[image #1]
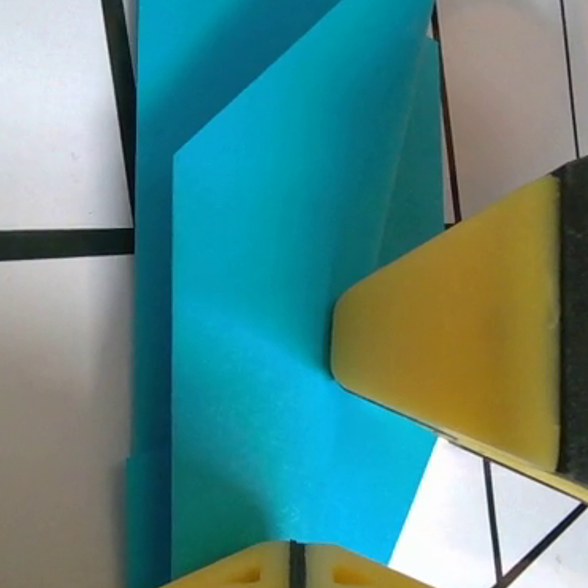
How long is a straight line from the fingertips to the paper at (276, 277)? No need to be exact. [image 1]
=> 5 cm
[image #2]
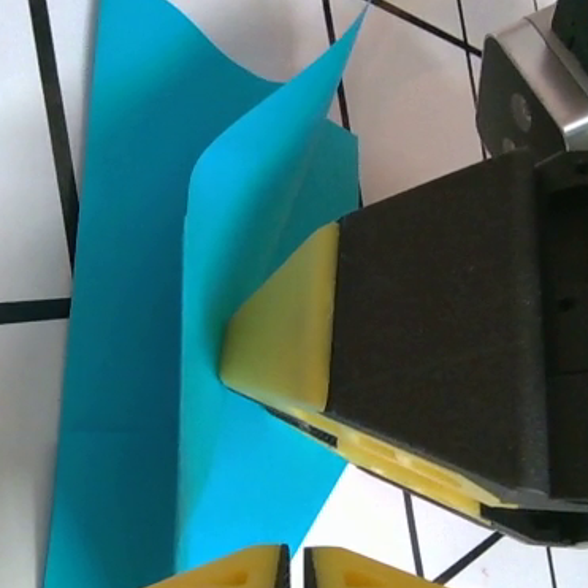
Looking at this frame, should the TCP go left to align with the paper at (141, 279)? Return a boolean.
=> True
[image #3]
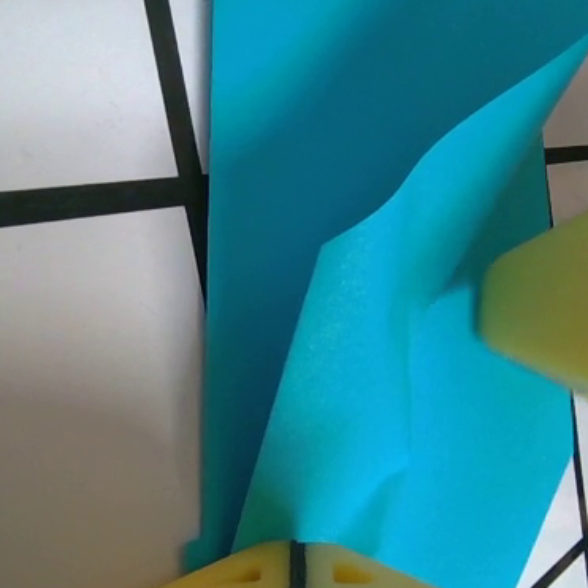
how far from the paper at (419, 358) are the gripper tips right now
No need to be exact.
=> 4 cm
